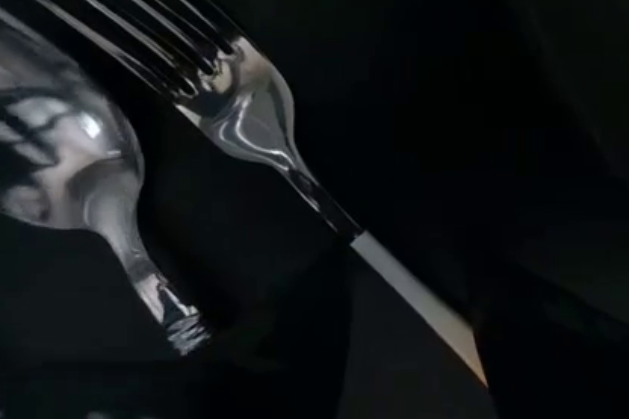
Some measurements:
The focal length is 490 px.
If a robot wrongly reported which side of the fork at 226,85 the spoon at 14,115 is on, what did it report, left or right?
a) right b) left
a
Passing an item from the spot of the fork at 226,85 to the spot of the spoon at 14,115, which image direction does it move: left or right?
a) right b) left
b
